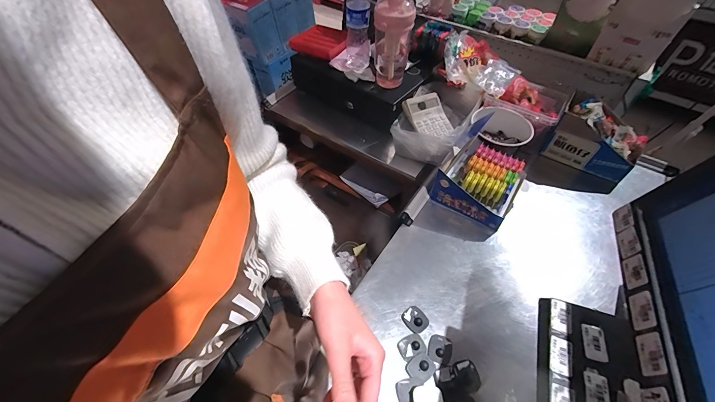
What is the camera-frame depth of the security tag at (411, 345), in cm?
55.1
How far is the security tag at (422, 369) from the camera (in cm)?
52.8
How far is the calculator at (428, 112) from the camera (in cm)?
83.1
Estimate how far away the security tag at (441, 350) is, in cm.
54.9
